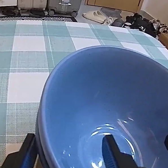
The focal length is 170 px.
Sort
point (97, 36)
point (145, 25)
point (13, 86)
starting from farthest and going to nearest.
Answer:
point (145, 25) → point (97, 36) → point (13, 86)

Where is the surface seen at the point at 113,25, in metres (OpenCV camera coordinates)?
(0.402, -0.780, 2.197)

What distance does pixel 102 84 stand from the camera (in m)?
0.210

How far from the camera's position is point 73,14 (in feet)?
7.551

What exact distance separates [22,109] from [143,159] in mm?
219

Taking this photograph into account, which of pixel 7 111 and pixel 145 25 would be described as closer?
pixel 7 111

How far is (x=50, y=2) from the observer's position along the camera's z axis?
209.5 cm

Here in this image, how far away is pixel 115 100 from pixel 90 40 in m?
0.379

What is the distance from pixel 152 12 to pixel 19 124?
347.1 cm

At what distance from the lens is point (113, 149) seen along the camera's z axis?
0.101 metres

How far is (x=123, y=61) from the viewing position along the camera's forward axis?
0.211 meters

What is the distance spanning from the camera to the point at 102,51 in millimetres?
197

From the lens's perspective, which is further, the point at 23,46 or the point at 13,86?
the point at 23,46

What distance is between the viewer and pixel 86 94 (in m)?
0.201

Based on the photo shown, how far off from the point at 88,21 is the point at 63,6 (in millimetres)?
404

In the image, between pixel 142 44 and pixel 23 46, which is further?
pixel 142 44

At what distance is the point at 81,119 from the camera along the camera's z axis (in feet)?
0.655

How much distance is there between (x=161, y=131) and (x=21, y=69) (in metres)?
0.312

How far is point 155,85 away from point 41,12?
227.9 cm

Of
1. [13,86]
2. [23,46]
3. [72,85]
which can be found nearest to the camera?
[72,85]

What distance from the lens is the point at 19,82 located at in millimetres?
345

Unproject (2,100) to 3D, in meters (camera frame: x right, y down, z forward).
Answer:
(-0.153, 0.030, 0.300)

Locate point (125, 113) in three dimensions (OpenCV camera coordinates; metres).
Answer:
(0.055, 0.039, 0.222)
